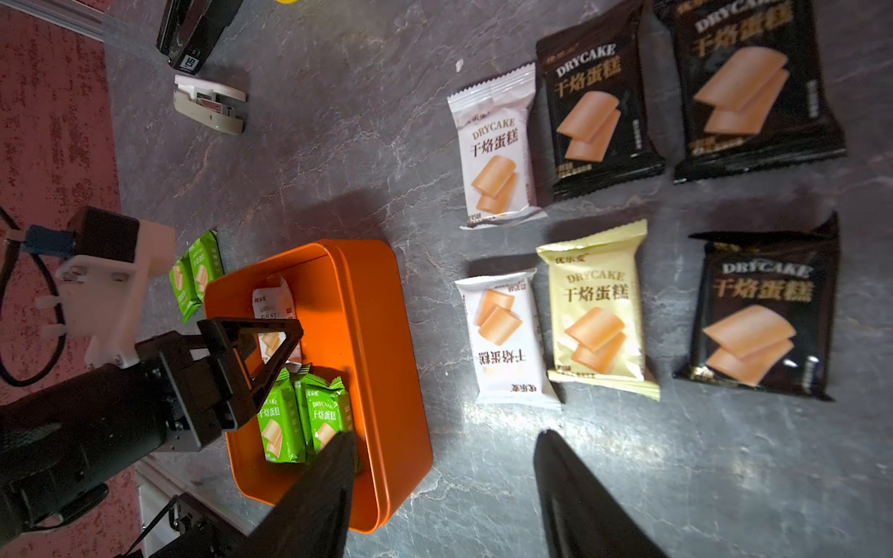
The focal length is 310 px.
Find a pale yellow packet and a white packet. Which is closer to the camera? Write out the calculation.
Pale yellow packet: pixel (593, 277), depth ≈ 16.8 cm
White packet: pixel (497, 299), depth ≈ 19.7 cm
Compare the depths: 16.8 < 19.7
Closer: pale yellow packet
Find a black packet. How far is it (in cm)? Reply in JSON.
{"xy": [587, 56], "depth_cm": 16.1}
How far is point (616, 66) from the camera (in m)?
0.155
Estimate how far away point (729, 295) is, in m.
0.139
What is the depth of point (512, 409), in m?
0.213
